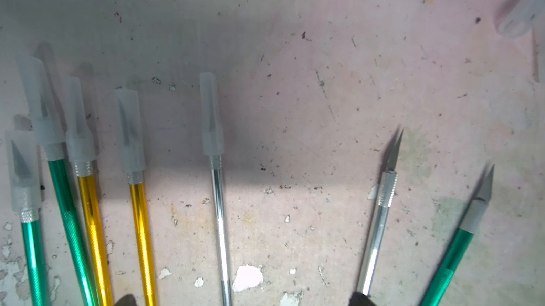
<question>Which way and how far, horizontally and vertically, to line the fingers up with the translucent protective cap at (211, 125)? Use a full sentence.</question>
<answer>The alignment correction needed for the translucent protective cap at (211, 125) in the end effector's frame is 0.018 m left and 0.048 m up.</answer>
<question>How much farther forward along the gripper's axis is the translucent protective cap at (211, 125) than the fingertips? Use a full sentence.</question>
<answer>Along the gripper's pointing direction, the translucent protective cap at (211, 125) lies ahead of the fingertips by 0.064 m.</answer>
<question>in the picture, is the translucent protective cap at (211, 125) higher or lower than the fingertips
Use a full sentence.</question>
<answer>The translucent protective cap at (211, 125) is higher in the picture.</answer>
